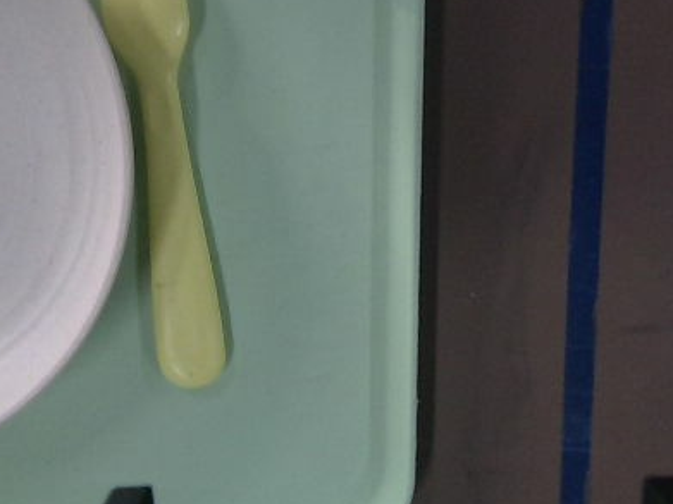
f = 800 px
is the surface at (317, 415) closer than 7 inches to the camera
no
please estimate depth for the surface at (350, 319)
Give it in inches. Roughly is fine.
11 inches
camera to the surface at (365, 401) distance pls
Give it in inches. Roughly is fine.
11 inches
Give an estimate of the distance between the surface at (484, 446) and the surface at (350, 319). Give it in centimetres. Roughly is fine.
6 centimetres
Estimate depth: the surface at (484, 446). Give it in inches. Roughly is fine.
11 inches
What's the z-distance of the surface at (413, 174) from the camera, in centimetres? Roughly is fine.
25 centimetres
